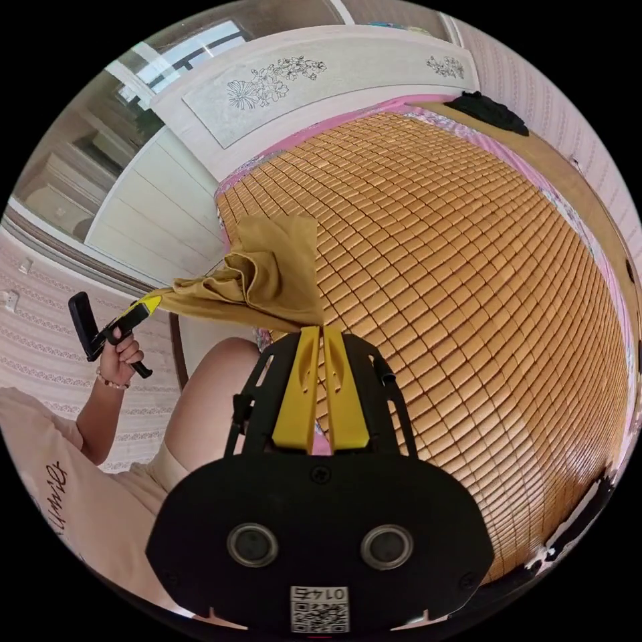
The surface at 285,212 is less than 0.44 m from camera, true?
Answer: yes
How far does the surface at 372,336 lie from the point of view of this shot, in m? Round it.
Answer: It's 0.21 m away.
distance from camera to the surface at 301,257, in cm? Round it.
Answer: 23 cm from the camera.
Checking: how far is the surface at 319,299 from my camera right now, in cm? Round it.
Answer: 21 cm.
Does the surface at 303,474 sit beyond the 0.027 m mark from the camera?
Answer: yes
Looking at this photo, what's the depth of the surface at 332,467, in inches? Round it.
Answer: It's 2 in away.
